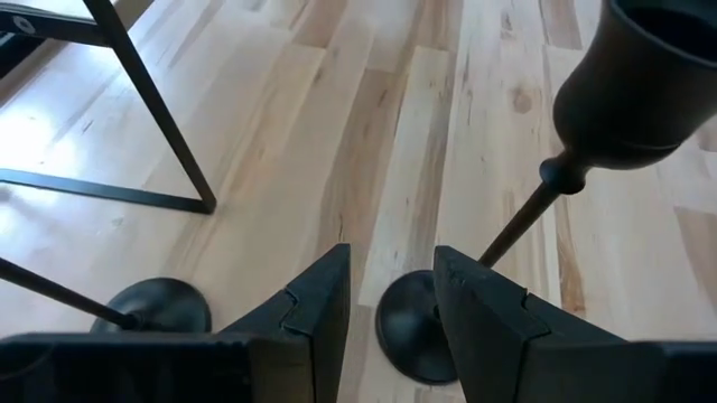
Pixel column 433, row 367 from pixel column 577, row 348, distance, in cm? 17.8 centimetres
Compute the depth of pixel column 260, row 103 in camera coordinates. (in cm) 32.5 centimetres
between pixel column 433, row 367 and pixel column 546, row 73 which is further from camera pixel column 546, row 73
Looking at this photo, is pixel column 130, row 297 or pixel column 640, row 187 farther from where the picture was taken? pixel column 640, row 187
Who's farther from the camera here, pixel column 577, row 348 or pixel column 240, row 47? pixel column 240, row 47
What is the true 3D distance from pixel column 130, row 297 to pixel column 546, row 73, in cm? 40.3 centimetres
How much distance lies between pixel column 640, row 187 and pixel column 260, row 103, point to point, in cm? 32.8 centimetres
